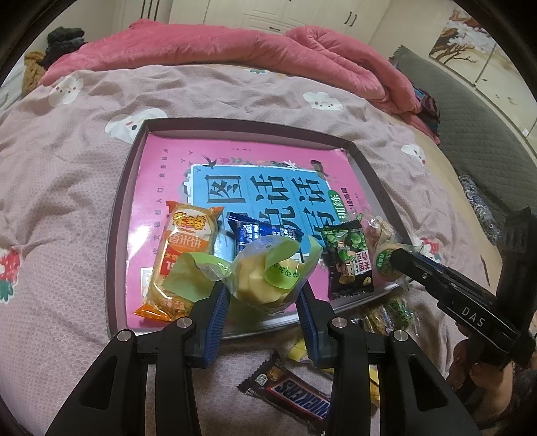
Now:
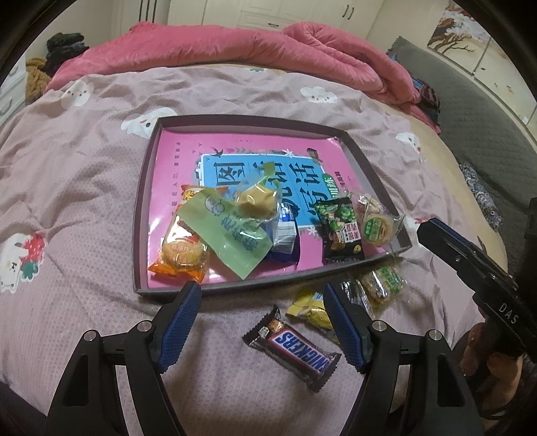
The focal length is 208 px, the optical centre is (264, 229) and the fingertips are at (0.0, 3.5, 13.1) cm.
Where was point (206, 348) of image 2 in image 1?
[198, 398]
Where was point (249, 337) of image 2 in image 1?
[245, 385]
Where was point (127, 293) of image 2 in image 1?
[102, 336]
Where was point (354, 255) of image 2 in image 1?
[364, 288]
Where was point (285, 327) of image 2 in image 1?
[286, 374]
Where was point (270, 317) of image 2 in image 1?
[269, 364]
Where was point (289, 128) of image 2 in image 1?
[292, 137]
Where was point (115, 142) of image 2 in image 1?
[96, 147]
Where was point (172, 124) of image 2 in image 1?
[160, 128]
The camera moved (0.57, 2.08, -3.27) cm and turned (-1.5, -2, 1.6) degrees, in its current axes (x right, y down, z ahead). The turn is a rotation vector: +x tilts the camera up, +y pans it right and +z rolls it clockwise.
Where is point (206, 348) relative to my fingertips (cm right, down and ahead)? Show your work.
In image 1: (198, 398)
Lens distortion: too large to triangulate
Depth by eye: about 14.1 cm
Right of the camera: about -4.6 cm
Down from the camera: about 9.4 cm
Offset = (right, down, depth) - fingertips = (-4.6, 9.4, 14.1) - (0.0, 3.5, 13.1) = (-4.6, 5.9, 1.0) cm
Between the fingers? no
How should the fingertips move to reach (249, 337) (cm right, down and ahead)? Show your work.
In image 1: (245, 385)
Lens distortion: too large to triangulate
Depth by eye: about 15.3 cm
Right of the camera: about -1.2 cm
Down from the camera: about 8.8 cm
Offset = (right, down, depth) - fingertips = (-1.2, 8.8, 15.3) - (0.0, 3.5, 13.1) = (-1.2, 5.3, 2.2) cm
Between the fingers? no
